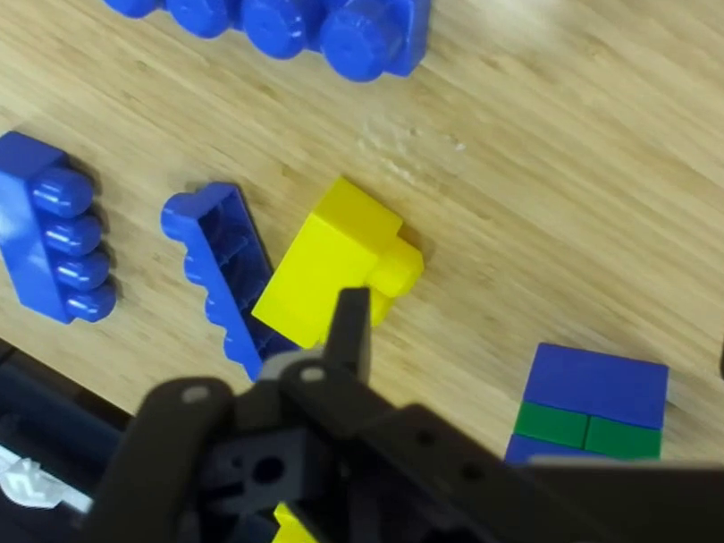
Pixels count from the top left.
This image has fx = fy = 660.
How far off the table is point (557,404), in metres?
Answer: It's 0.039 m up.
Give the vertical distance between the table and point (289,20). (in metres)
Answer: It's 0.037 m up.
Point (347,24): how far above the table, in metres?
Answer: Its height is 0.034 m.
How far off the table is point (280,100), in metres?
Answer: Its height is 0.000 m.
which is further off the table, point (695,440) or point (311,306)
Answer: Point (311,306) is higher.
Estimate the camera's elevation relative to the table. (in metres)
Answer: The camera is at 0.234 m.
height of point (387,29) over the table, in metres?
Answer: It's 0.026 m up.
